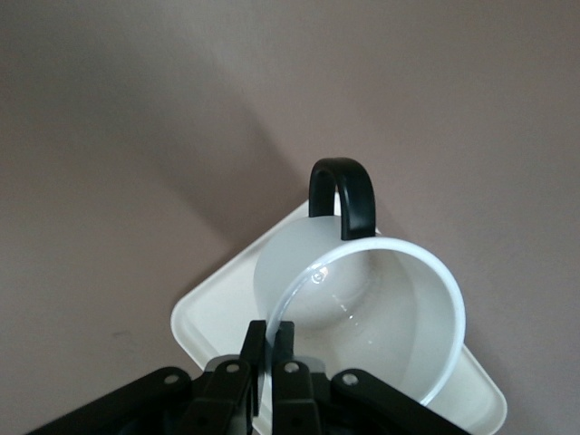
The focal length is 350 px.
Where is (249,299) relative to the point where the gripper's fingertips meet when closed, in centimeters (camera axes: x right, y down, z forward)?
(-3.2, 1.4, 17.9)

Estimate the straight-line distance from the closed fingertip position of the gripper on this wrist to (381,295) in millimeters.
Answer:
82

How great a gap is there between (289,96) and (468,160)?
175mm

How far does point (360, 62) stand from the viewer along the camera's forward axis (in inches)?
12.30

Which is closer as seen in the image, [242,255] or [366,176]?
[366,176]

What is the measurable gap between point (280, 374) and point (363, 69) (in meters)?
0.281

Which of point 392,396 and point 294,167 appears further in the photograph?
point 294,167

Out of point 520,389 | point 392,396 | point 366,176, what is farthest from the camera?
point 520,389

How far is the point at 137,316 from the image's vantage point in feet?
1.155

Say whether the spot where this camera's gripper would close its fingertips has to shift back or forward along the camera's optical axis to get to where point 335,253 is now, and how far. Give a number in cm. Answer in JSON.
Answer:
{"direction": "back", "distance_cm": 2.0}

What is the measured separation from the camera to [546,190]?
32.7 centimetres

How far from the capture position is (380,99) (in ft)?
1.040

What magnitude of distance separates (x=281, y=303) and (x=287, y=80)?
233mm

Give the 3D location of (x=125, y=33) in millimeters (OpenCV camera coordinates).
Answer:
(-149, -168, 310)

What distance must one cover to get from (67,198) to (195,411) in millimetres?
318

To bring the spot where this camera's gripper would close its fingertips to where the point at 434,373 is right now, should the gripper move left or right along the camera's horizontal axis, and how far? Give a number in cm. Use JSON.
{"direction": "right", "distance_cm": 7.9}

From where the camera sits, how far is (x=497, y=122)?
318 mm

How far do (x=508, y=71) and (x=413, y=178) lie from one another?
125 millimetres

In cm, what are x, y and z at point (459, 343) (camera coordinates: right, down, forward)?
(7.9, 5.8, 16.5)

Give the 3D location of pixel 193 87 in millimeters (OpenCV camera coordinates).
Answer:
(-90, -121, 317)

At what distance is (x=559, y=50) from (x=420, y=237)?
20.4 cm

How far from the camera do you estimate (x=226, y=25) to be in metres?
0.309

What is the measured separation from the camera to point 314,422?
8.6 centimetres

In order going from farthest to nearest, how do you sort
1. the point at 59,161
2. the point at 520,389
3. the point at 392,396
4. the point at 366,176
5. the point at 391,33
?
the point at 520,389
the point at 59,161
the point at 391,33
the point at 366,176
the point at 392,396

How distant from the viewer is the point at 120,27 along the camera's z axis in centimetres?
31.0

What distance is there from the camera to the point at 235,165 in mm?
328

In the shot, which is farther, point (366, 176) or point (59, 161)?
point (59, 161)
